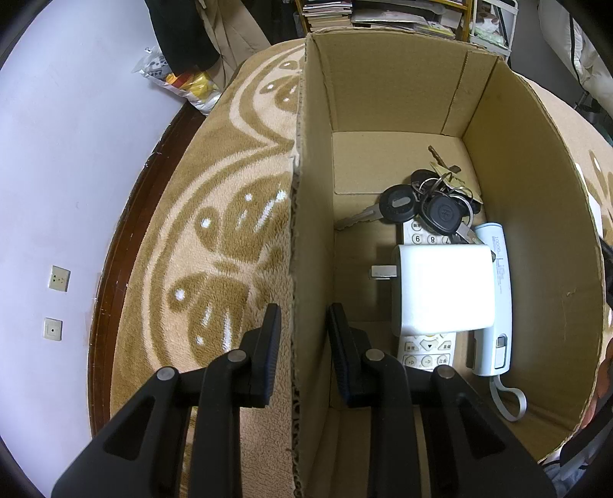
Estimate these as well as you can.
Is pixel <330, 202> more than 10 in from where the picture was taken?
1) Yes
2) No
2
Checking: how far is pixel <196, 205> from my camera right now?
1) 5.7 in
2) 9.4 in
3) 3.5 in
2
distance pixel <330, 202> and pixel <196, 205>
1) 6.2 in
2) 1.4 in
3) 2.9 in
1
So how far away from us is pixel <445, 218> in this picture?
1) 10.0 in
2) 5.1 in
2
Depth to pixel <317, 376>, please.
1) 2.0 in
2) 3.7 in
2
